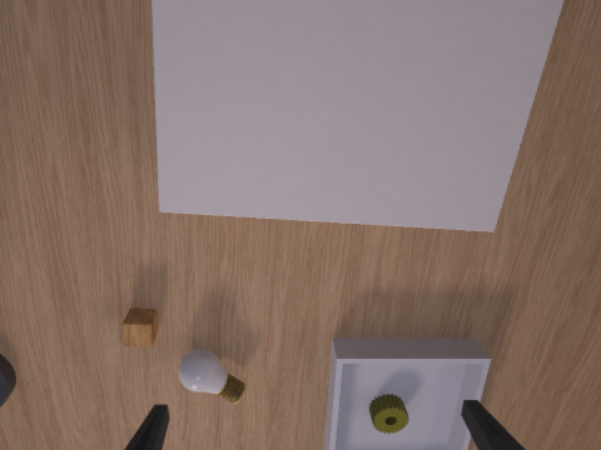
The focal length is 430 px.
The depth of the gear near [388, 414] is 50.6 centimeters.
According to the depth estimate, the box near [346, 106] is 29.4 centimeters from the camera.
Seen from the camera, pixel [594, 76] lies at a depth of 39.5 centimeters.
